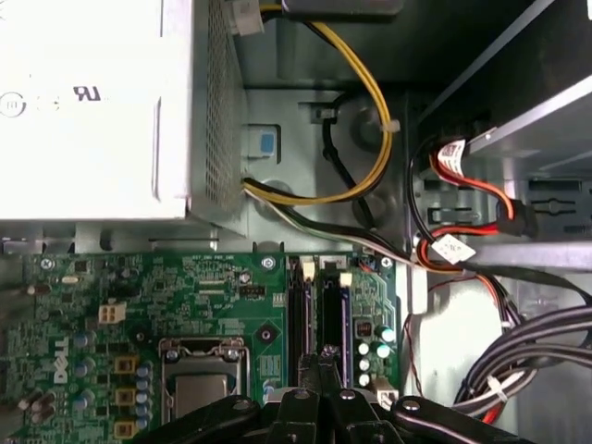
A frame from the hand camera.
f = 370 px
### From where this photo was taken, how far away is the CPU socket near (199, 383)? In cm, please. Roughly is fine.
21

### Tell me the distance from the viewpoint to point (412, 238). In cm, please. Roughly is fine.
23

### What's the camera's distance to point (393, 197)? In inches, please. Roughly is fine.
9

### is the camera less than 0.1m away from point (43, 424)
No.

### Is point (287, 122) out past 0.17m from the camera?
Yes.

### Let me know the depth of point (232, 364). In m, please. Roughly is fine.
0.22

